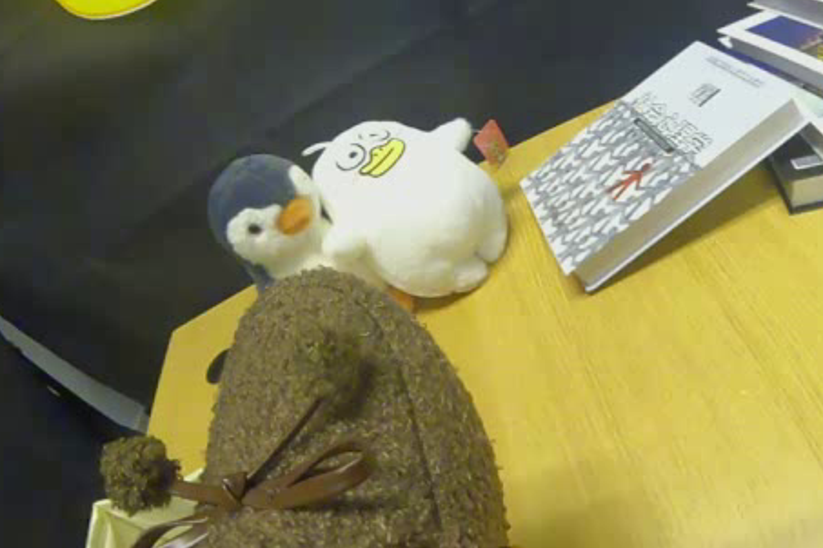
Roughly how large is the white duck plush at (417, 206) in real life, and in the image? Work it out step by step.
True span ≈ 15.3 cm
Edges: (334, 222), (498, 191)
Apparent span = sqrt((498 - 334)^2 + (222 - 191)^2) = 167 px
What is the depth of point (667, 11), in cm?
68.8
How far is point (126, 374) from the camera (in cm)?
97.0
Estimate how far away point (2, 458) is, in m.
0.709
